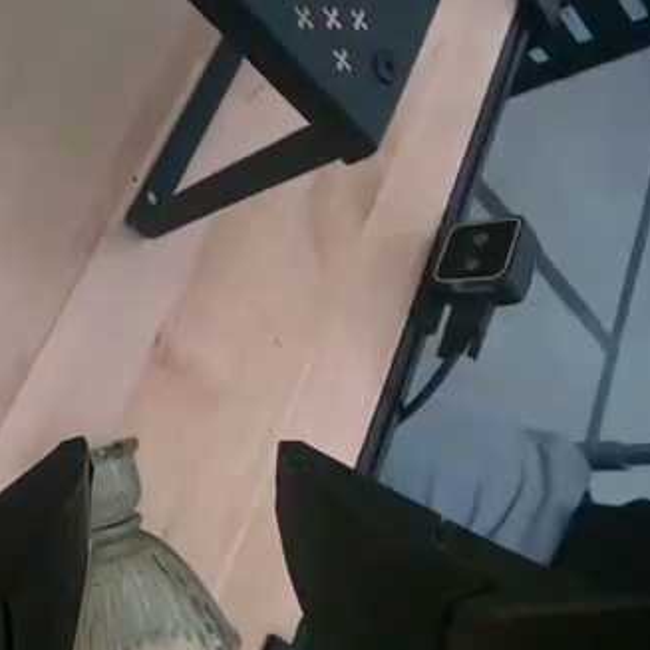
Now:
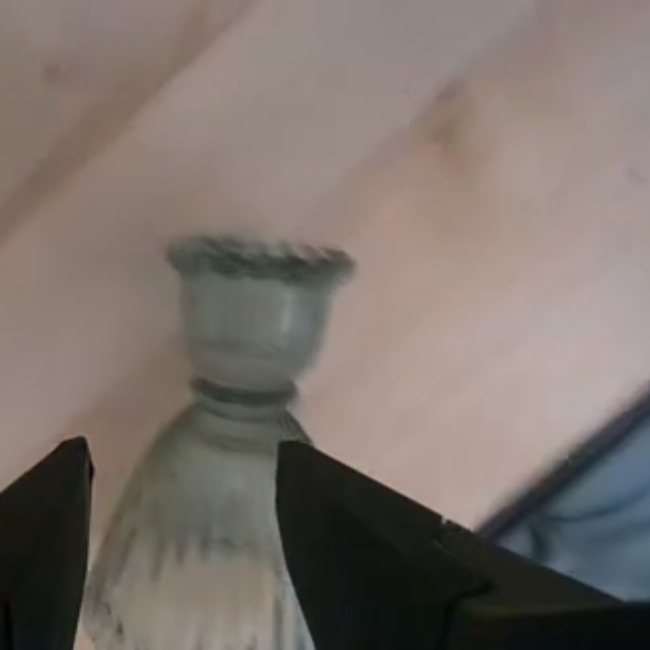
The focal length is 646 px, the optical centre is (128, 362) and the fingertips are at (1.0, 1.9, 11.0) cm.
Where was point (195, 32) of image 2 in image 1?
[25, 358]
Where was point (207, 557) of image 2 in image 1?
[142, 646]
